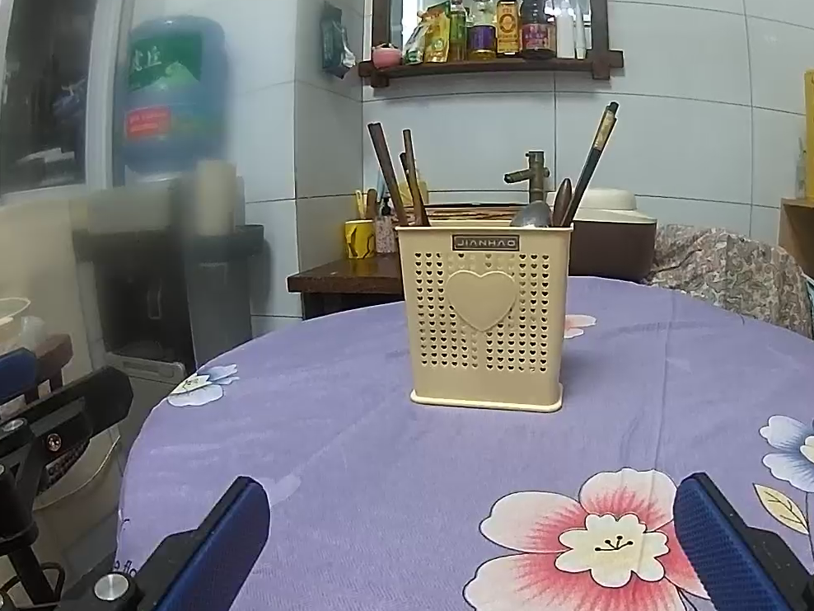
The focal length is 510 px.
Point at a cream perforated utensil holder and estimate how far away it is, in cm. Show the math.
Location: (485, 289)
Edge pixels: (474, 406), (484, 224)
Span in pixels = sqrt((484 - 474)**2 + (406 - 224)**2) = 182 px
Actual span ~ 15.4 cm
Depth = focal length * actual span / span in pixels = 510 * 15.4 / 182 = 43.2 cm
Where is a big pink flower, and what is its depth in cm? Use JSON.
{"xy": [600, 564], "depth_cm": 24.2}
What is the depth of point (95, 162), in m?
1.013
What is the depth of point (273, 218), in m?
1.166
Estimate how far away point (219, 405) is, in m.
0.432
